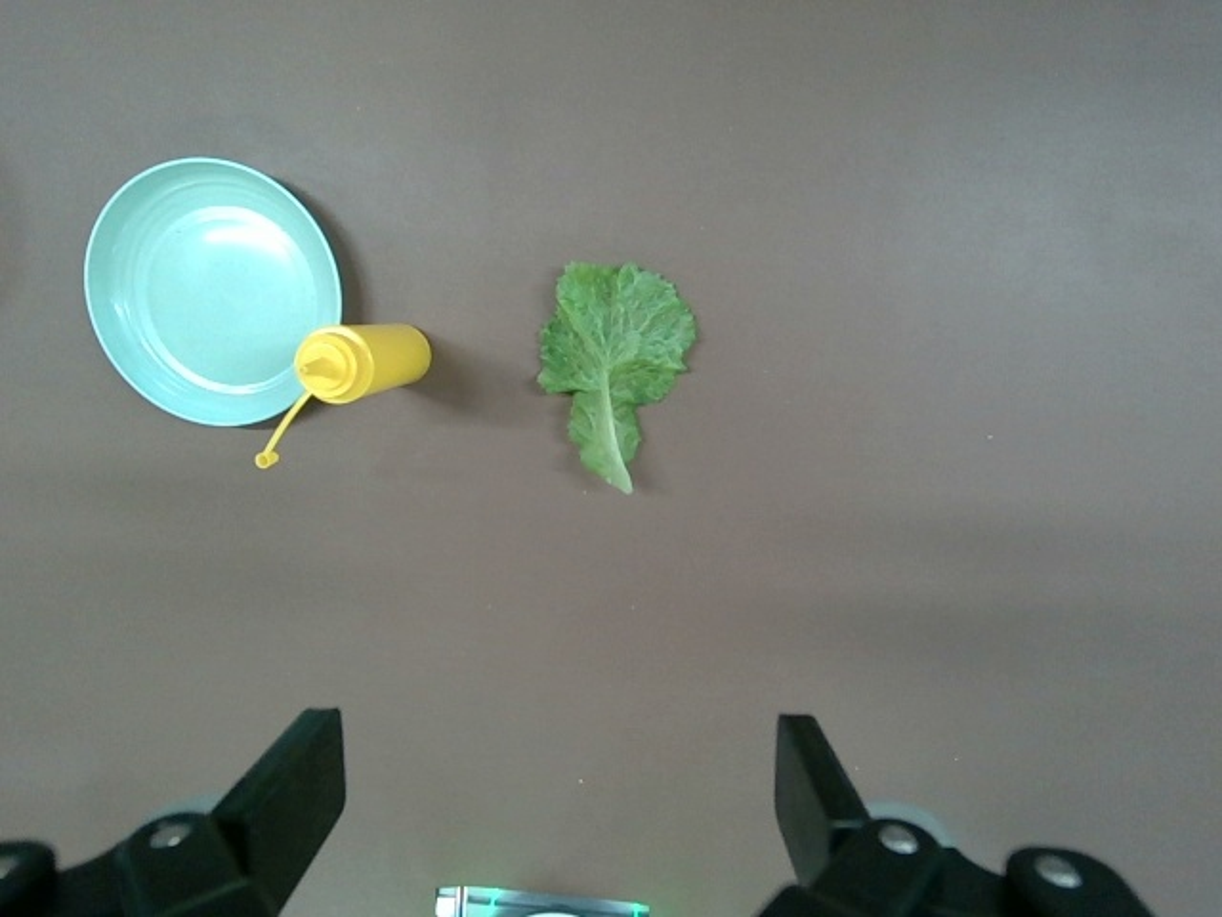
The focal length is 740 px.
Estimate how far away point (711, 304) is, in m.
0.57
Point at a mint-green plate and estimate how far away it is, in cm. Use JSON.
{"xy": [210, 266], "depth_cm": 57.0}
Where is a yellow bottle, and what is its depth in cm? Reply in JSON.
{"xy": [346, 363], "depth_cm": 43.5}
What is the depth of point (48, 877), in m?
0.10
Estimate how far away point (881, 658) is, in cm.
61.7
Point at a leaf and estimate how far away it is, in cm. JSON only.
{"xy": [617, 339], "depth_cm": 56.0}
